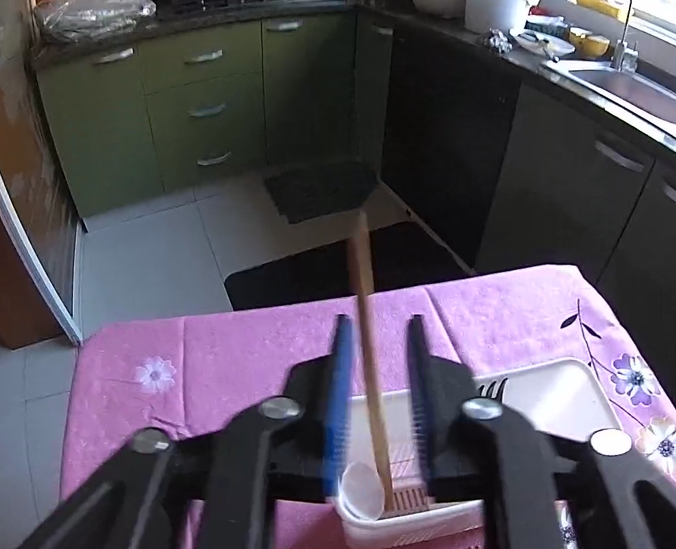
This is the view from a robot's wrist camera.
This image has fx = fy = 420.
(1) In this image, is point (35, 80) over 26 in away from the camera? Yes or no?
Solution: Yes.
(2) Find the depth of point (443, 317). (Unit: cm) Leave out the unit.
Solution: 42.9
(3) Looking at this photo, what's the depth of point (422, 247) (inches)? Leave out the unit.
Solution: 60.5
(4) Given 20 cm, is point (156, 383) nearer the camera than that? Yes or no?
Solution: No.
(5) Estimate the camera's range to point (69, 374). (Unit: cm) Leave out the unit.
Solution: 113.0
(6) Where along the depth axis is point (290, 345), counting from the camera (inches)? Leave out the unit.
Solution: 15.9
